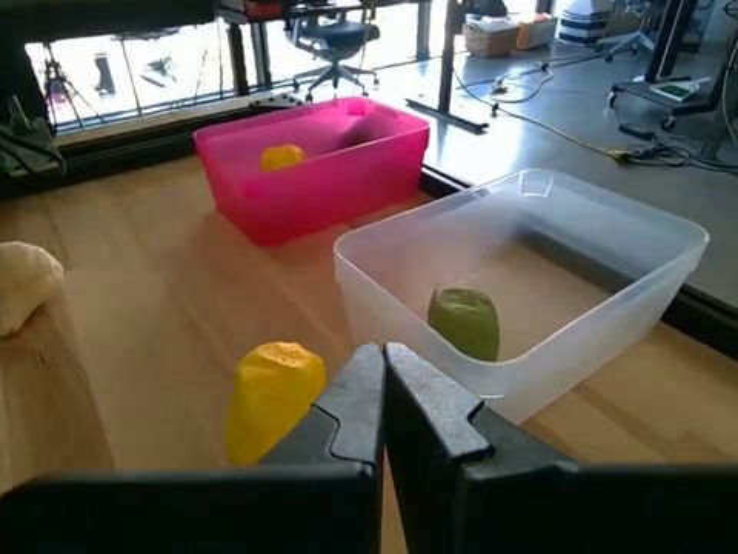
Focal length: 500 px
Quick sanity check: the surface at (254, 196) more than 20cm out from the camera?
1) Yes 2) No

1) Yes

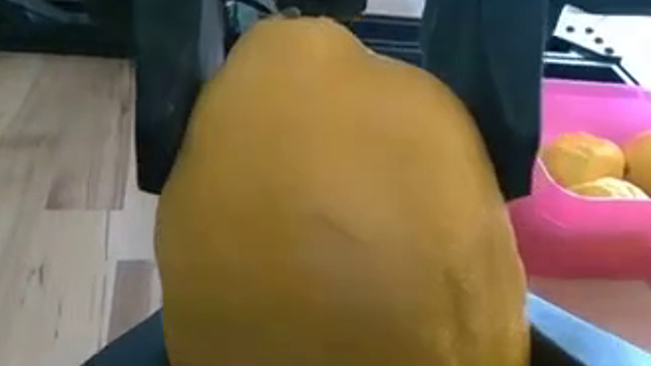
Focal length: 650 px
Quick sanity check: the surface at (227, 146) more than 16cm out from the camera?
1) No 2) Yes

1) No

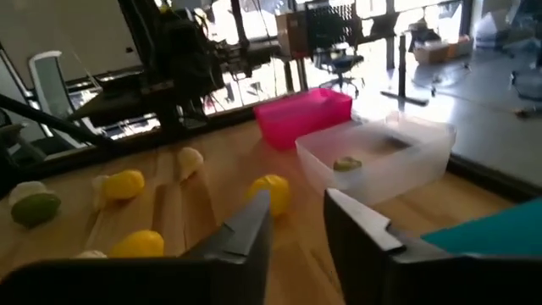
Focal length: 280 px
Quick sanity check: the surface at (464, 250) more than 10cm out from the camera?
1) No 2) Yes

2) Yes

